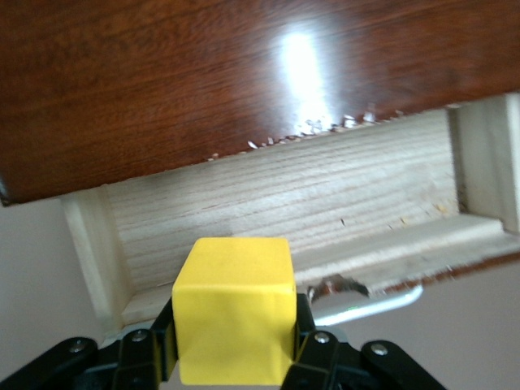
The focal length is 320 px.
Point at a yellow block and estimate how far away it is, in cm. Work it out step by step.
Position in the image: (233, 292)
Edge pixels: (173, 311), (295, 311)
Size in the image = 295 - 173 = 122 px
Physical size: about 4.7 cm
Distance from the camera = focal length * physical size / size in the image = 320 * 4.7 / 122 = 12.3 cm
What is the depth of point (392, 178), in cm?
27.2
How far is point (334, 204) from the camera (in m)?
0.270
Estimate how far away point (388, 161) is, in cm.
27.1
